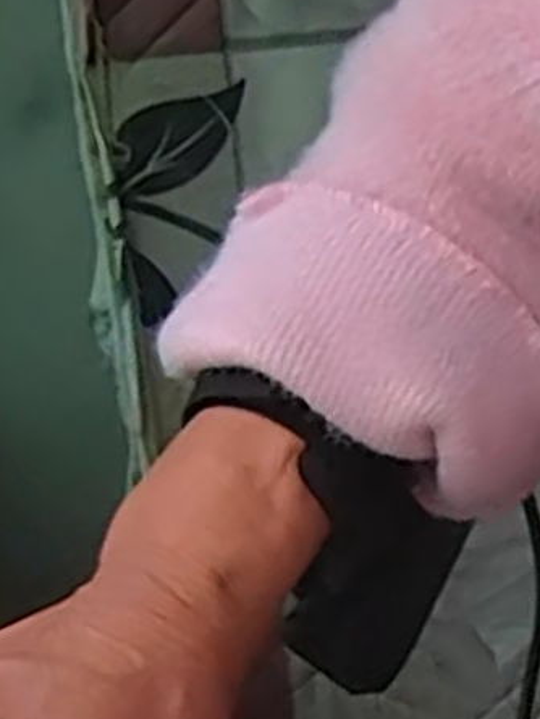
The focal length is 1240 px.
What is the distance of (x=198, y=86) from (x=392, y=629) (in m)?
0.589

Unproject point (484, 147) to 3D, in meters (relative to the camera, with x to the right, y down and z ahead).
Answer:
(0.052, -0.050, 0.308)

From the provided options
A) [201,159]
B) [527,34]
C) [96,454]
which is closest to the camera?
[527,34]

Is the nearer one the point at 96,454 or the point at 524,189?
the point at 524,189

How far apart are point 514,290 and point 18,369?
0.887 meters

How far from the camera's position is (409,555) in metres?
0.343

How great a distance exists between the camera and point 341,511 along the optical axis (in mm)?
312

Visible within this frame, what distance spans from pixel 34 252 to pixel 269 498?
88.6cm

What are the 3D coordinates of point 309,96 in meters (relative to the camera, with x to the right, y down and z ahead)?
(0.027, -0.178, 0.889)

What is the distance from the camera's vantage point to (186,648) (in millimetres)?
281

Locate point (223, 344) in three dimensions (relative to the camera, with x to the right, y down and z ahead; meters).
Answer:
(-0.011, -0.003, 0.308)

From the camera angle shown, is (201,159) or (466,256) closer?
(466,256)

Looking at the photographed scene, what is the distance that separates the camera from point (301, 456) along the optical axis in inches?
11.93

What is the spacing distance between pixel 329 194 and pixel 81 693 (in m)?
0.139

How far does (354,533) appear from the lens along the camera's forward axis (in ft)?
1.049

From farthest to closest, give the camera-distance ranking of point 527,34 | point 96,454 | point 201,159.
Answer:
point 96,454 → point 201,159 → point 527,34

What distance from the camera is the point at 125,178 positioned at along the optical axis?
34.12 inches

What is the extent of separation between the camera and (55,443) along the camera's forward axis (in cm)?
117.7

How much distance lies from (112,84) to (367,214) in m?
0.574

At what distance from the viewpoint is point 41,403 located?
1.166 meters

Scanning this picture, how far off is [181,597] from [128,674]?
2.4 cm

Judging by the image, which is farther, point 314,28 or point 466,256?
point 314,28

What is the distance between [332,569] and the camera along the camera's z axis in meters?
0.325
